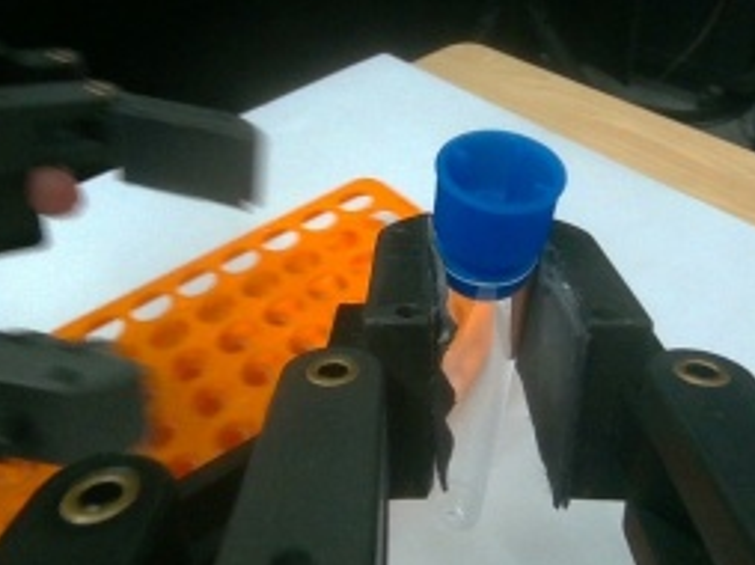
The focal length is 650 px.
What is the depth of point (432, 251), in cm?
8.1
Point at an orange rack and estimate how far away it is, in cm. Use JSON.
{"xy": [233, 313], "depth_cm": 28.4}
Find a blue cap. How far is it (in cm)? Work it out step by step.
Location: (500, 170)
Edges: (500, 132), (500, 295)
Apparent size = 295 - 132 = 163 px
Actual size ≈ 2.0 cm
Distance = focal length × actual size / apparent size = 650 × 2.0 / 163 = 8.0 cm
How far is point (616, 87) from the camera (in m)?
1.520
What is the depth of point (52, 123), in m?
0.160
